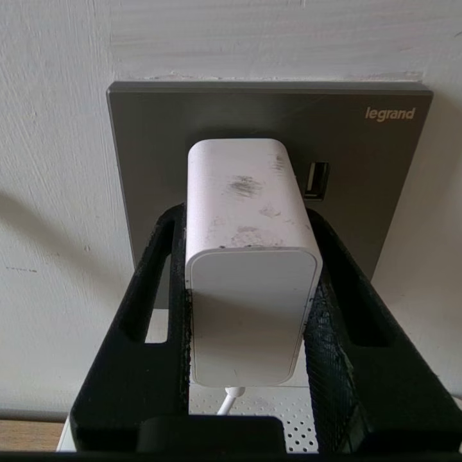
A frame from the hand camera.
**Tell me how far into the scene the wall socket at column 360, row 166 sits, measured from the camera. Report lengths in millimeters.**
about 124 mm

**How wide does the hand have to open to take the adapter at column 247, row 256, in millimeters?**
about 30 mm

**I need the length of the adapter at column 247, row 256. Report lengths in millimeters.**
about 70 mm

